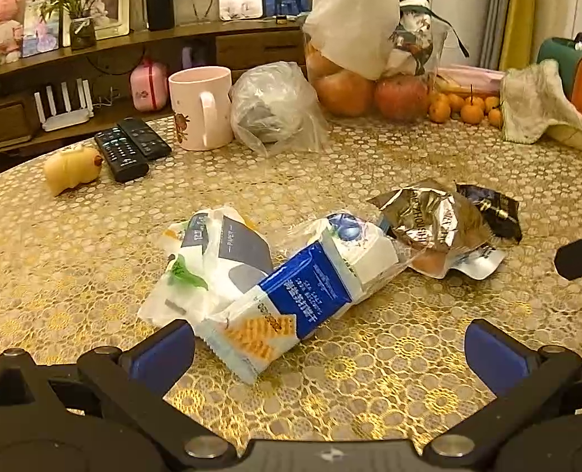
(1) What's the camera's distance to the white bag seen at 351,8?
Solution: 462 mm
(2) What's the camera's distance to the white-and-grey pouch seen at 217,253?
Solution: 273 mm
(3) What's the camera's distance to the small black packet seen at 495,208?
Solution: 346 mm
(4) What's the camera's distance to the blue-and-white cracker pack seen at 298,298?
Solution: 243 mm
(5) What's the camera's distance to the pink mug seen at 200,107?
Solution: 488 mm
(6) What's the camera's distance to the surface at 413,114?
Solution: 578 mm
